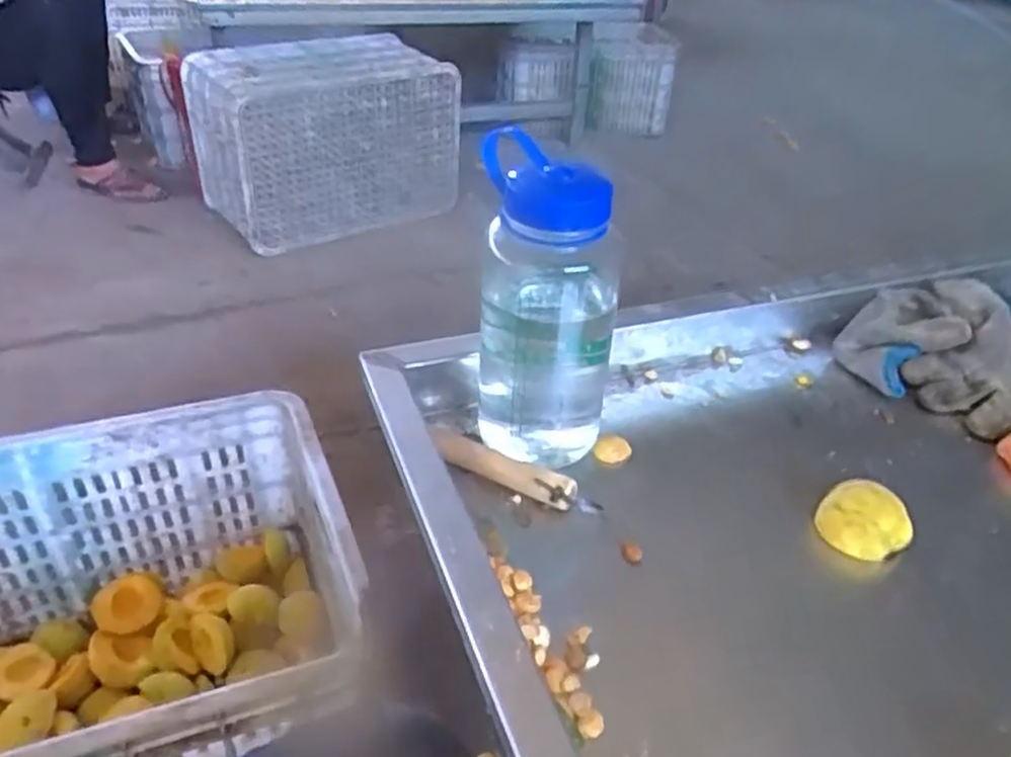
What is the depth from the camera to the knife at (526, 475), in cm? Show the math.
Edges: (433, 441), (602, 509)
Actual span across the view ≈ 12.7 cm
Span in pixels = sqrt((602 - 433)^2 + (509 - 441)^2) = 182 px
Focal length ≈ 760 px
Depth = focal length * actual span / span in pixels = 760 * 12.7 / 182 = 53.0 cm
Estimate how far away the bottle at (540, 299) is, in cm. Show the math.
Edges: (527, 133), (523, 462)
Actual span across the view ≈ 23.1 cm
Span in pixels = sqrt((527 - 523)^2 + (462 - 133)^2) = 329 px
Depth = focal length * actual span / span in pixels = 760 * 23.1 / 329 = 53.4 cm
